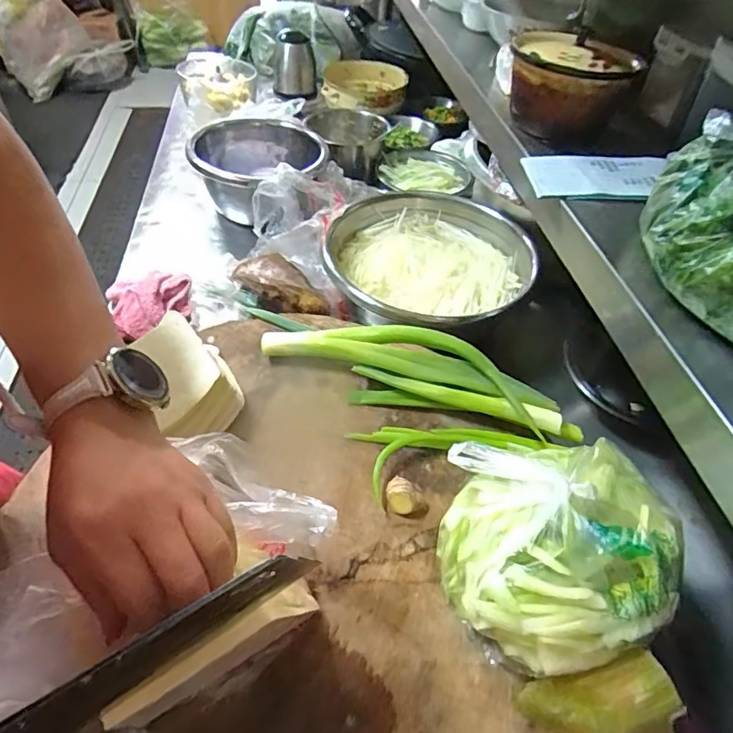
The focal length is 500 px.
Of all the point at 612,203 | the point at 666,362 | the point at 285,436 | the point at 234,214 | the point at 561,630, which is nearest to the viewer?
the point at 561,630

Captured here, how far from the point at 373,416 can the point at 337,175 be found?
1.603 ft

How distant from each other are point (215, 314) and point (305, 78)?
731 mm

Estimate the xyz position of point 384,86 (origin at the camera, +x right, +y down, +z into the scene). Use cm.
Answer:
(4.0, -62.9, 110.7)

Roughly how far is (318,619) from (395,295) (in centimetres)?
38.5

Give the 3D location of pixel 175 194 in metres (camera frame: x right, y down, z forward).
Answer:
(-0.351, -0.316, 0.905)

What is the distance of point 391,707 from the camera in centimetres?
29.5

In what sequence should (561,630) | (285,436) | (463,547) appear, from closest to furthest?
(561,630) → (463,547) → (285,436)

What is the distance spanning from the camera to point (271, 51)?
1182mm

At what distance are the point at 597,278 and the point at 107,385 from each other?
51.7 centimetres

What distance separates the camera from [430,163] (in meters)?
0.876

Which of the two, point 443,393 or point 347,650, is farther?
point 443,393

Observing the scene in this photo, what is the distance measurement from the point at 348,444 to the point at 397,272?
28.3 centimetres

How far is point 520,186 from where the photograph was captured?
24.13 inches

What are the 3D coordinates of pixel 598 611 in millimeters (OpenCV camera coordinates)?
(131, 138, 282)

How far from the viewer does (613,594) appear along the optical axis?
0.287 meters

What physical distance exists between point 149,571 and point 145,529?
19mm

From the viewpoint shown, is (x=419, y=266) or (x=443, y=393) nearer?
(x=443, y=393)

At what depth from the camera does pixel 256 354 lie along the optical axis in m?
0.475

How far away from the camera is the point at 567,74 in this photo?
20.79 inches

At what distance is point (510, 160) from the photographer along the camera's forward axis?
0.608 meters

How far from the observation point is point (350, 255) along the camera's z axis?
0.651 meters

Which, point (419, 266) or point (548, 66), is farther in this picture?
point (419, 266)
